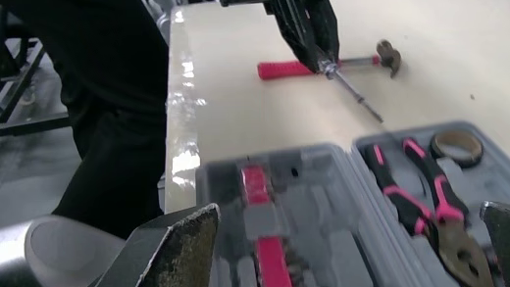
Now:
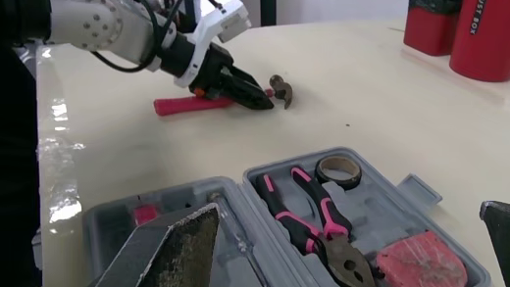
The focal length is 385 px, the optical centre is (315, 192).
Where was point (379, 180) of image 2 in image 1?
[503, 162]
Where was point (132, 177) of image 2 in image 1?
[243, 137]
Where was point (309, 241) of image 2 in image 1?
[419, 222]
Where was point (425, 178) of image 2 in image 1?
out of view
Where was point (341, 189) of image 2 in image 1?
[458, 168]
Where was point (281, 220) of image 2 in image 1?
[390, 196]
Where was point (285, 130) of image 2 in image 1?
[400, 99]
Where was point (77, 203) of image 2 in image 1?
[197, 156]
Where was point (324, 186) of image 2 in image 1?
[438, 163]
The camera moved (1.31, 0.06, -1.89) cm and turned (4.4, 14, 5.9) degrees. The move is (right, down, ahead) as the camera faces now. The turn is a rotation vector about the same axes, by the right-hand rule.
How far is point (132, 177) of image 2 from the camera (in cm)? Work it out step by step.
Match in image 1: (243, 137)
Lens distortion: small
With the camera's turn undone = (243, 137) rotated by (-4.4, -14, -5.9) degrees = (136, 177)
Disparity in x = 136 - 132 = 4 px, too small to triangulate
Depth by eye ≈ 36.7 cm
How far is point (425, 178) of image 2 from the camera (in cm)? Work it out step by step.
Match in image 1: out of view, so can't triangulate
Depth by eye ≈ 38.2 cm
